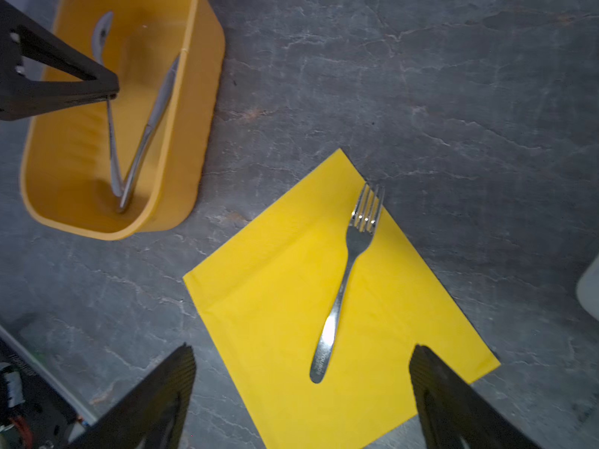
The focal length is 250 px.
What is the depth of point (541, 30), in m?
0.203
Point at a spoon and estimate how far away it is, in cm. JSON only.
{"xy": [111, 128], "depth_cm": 29.6}
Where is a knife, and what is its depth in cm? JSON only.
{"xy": [155, 112], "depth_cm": 28.3}
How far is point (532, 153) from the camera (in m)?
0.196
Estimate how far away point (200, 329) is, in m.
0.251
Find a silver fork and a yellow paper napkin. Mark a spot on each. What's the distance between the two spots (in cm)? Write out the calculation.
Silver fork: at (346, 272), depth ≈ 21.8 cm
Yellow paper napkin: at (272, 303), depth ≈ 23.4 cm
Gap in the image plane ≈ 7.2 cm
Depth gap = 23.4 - 21.8 = 1.6 cm
Straight-line distance = √(gap in the image plane² + depth gap²) = √(7.2² + 1.6²) = 7.4 cm
